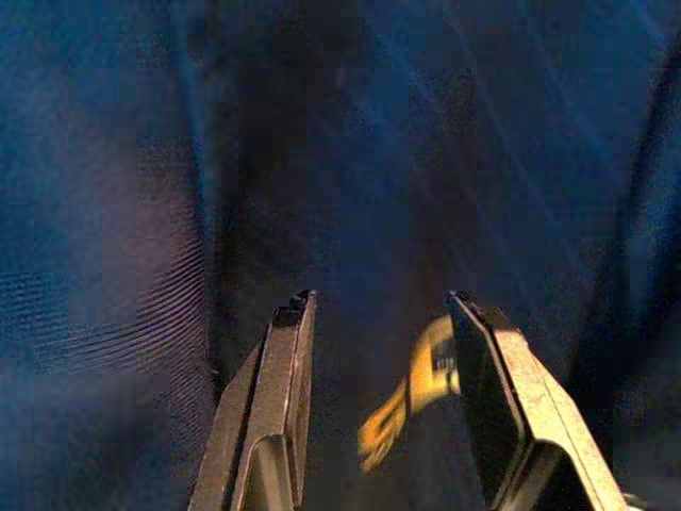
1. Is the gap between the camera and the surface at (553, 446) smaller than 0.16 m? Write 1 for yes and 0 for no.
1
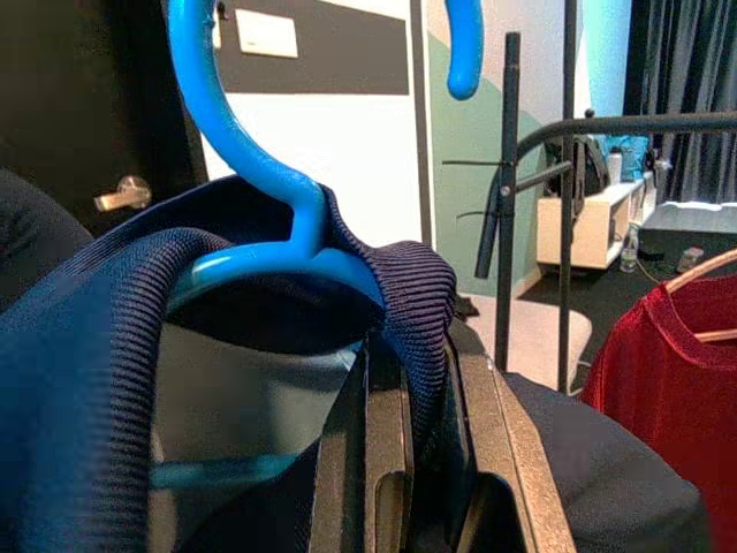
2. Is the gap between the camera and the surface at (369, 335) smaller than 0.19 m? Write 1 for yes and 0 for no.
1
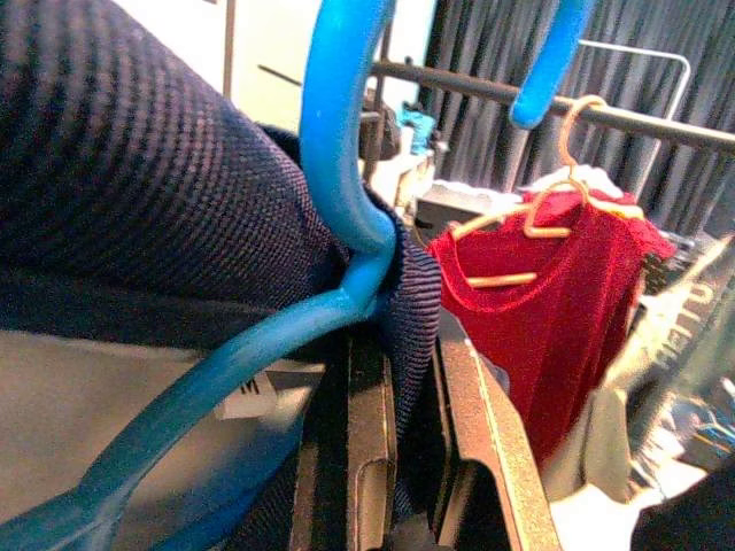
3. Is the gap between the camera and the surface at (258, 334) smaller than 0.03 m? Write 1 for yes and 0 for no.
0
